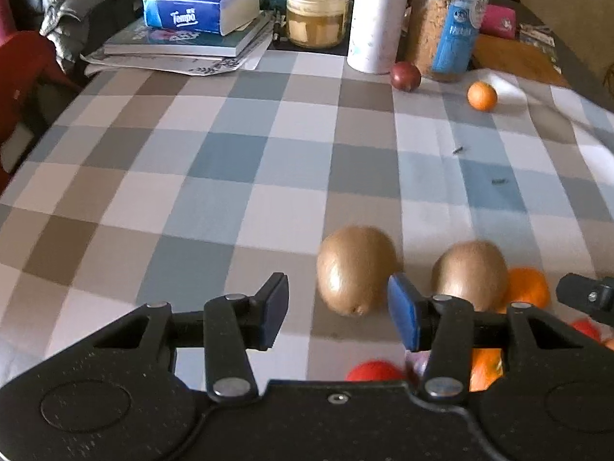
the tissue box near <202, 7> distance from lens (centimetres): 43
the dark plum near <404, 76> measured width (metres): 0.04
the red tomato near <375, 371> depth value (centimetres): 18
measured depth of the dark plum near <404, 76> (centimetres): 40
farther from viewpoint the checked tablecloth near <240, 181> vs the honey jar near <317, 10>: honey jar
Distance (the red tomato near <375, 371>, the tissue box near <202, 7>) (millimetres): 482
